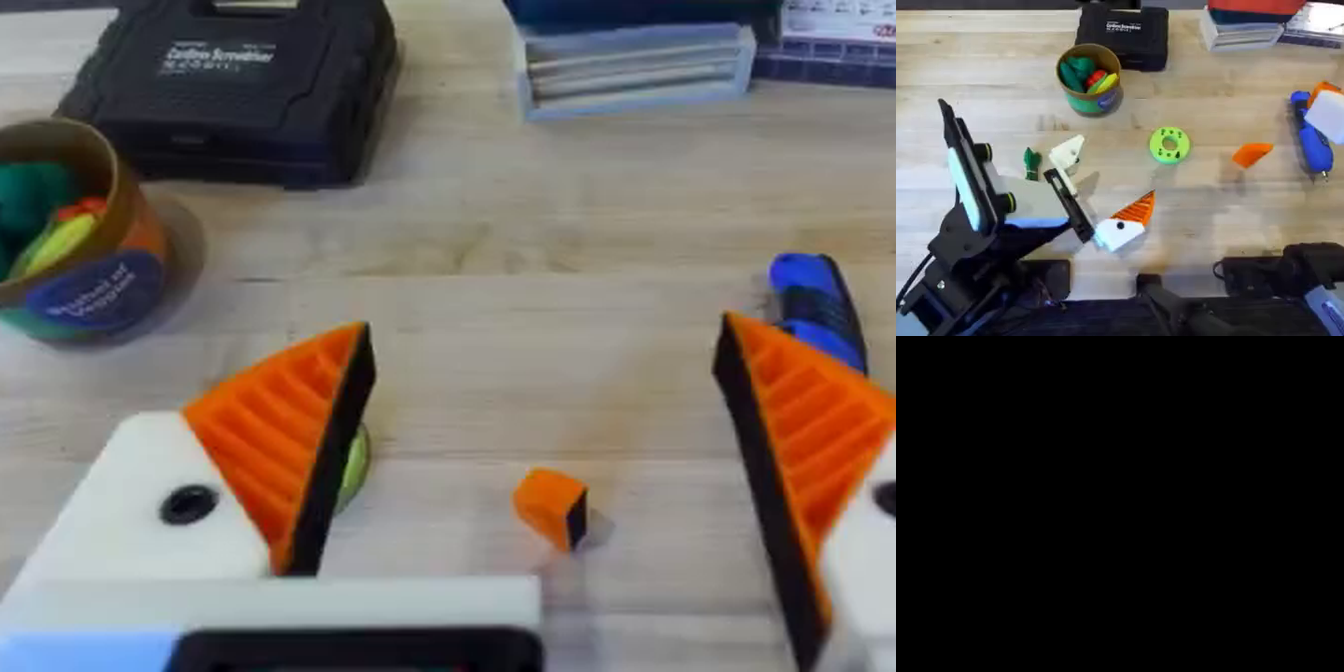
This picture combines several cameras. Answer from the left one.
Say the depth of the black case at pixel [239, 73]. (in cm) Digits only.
56.5
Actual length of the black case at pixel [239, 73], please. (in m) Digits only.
0.241
